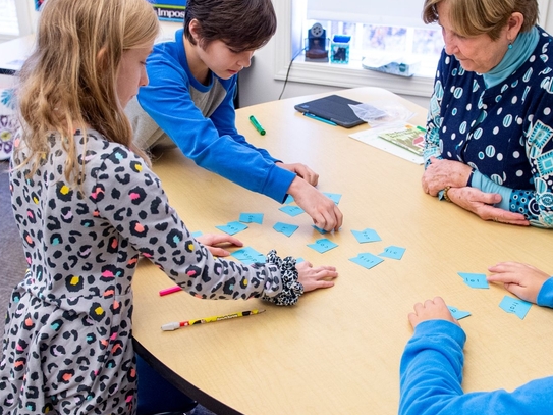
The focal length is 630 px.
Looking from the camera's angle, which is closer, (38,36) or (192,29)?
(38,36)

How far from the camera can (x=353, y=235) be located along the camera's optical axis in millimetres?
1442

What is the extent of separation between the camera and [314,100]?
2.34 m

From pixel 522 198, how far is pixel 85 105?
1011 millimetres

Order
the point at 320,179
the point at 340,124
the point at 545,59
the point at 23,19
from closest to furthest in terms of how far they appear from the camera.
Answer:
the point at 545,59 < the point at 320,179 < the point at 340,124 < the point at 23,19

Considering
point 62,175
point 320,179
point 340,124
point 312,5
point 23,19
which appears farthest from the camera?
point 23,19

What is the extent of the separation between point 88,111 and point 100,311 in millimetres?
333

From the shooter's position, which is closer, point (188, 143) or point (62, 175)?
point (62, 175)

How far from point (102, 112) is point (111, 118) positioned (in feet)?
0.06

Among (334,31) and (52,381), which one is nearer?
(52,381)

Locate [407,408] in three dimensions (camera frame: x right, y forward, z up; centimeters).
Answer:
(19, 88, -28)

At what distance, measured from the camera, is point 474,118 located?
5.25 feet

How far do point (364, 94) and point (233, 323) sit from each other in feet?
4.95

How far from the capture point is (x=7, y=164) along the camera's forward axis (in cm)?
391

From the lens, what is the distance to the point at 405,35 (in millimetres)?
3328

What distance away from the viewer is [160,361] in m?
1.07

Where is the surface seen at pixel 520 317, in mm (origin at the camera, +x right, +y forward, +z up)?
(453, 1136, -204)

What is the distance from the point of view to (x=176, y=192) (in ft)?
5.47

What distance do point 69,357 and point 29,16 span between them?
3.44 meters

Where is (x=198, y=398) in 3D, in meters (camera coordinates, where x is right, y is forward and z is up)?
(-0.12, 1.01, -0.30)

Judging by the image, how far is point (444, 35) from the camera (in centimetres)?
151

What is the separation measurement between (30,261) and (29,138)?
0.82ft

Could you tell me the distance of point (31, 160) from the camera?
1.05 metres
